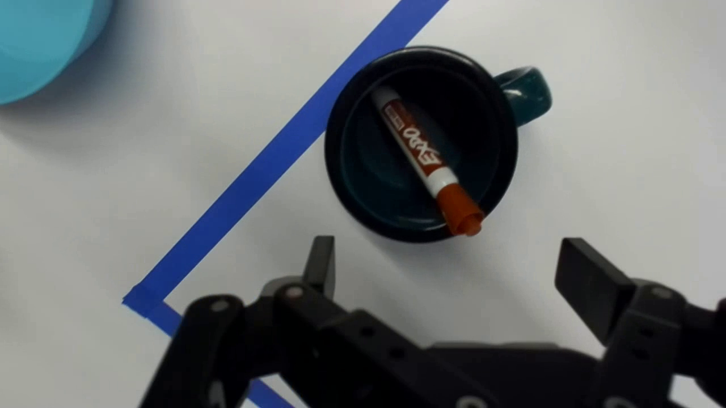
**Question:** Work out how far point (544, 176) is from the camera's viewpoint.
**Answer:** 309 millimeters

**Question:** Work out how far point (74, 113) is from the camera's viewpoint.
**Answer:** 310 millimeters

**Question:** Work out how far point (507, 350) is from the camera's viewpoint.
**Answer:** 96 millimeters

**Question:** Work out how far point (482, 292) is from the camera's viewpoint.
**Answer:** 338 millimeters

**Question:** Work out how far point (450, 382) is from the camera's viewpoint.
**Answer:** 75 millimeters

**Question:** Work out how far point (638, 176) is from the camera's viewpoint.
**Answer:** 306 millimeters

